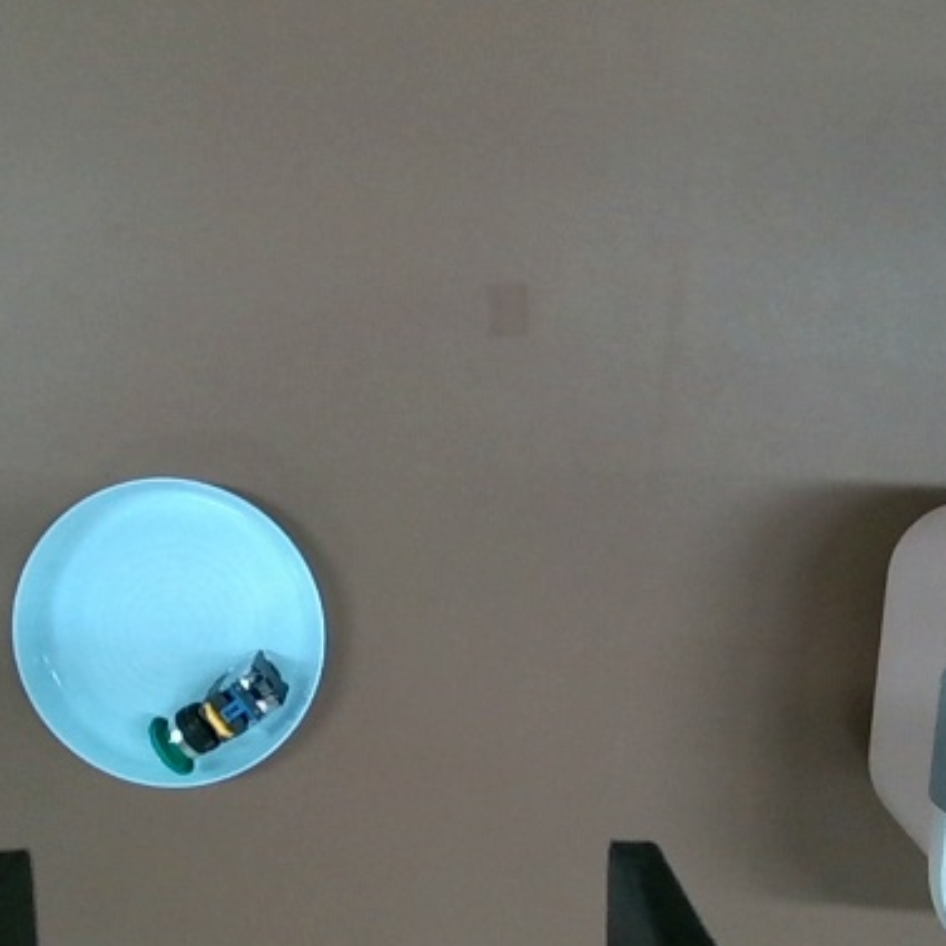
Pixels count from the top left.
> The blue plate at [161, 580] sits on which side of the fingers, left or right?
Left
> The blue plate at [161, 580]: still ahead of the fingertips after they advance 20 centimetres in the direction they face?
Yes
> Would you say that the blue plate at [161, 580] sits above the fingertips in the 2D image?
Yes
